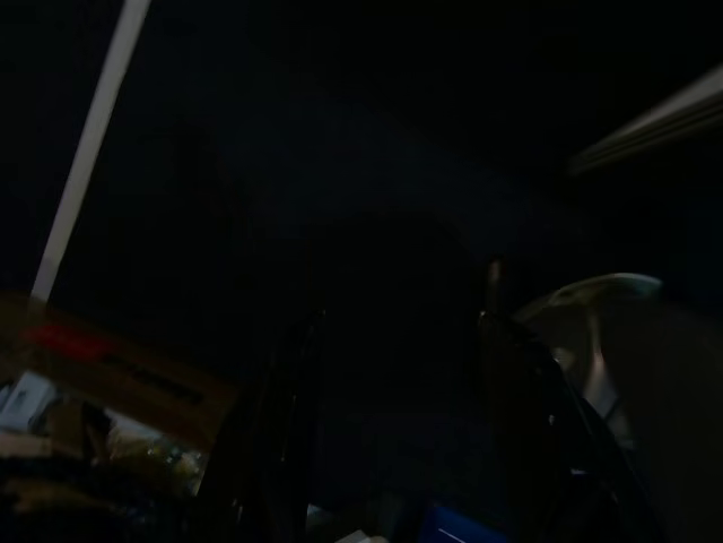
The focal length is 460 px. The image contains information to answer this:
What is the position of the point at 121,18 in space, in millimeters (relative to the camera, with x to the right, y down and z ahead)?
(-338, -349, 635)

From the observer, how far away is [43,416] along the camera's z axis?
0.559m

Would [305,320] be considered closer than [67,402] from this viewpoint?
Yes

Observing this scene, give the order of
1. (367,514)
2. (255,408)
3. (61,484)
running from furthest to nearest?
(367,514) > (61,484) > (255,408)

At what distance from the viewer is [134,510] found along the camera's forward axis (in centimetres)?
51.8

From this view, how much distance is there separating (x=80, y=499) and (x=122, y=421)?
4.86 inches

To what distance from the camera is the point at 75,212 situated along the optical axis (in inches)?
25.02

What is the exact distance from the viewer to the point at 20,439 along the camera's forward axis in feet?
1.754

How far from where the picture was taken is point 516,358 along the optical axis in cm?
8.9

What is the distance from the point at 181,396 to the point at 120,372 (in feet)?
0.261

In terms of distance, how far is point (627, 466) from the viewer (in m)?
0.069

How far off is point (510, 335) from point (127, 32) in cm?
73.1

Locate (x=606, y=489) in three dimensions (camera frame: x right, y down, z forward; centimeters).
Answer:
(3.4, 3.1, 6.4)

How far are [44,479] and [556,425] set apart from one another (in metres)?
0.604

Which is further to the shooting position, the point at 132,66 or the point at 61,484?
the point at 132,66

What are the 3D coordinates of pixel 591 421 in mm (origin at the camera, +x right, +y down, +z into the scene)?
(37, 25, 75)

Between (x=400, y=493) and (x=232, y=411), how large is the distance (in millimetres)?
873

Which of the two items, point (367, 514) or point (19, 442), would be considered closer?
point (19, 442)

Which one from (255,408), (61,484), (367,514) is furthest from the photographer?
(367,514)

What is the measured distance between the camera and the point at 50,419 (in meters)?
0.564

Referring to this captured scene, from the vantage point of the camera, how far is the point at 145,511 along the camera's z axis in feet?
1.719

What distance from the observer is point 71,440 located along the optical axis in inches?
22.31

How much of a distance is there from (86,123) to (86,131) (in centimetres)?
1.8
